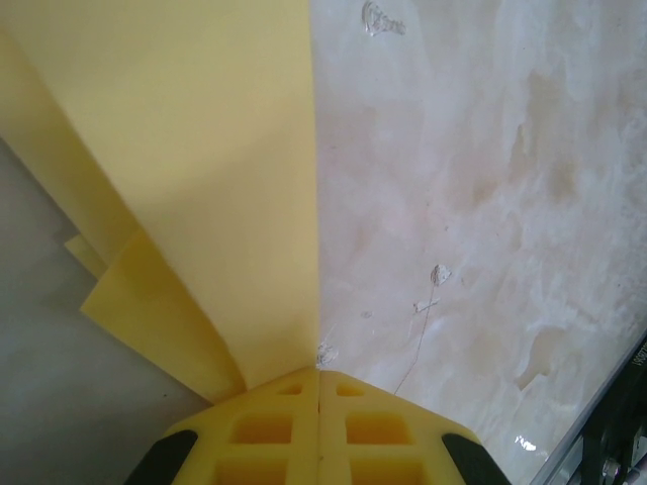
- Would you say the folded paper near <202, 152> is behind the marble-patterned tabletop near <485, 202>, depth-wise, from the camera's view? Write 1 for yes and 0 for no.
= 0
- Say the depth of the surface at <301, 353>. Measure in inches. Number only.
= 3.4
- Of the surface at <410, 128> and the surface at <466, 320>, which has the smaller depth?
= surface at <410, 128>
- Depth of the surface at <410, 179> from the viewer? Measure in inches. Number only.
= 4.1
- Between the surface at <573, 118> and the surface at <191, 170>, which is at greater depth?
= surface at <573, 118>
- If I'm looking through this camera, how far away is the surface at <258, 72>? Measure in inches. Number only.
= 2.7
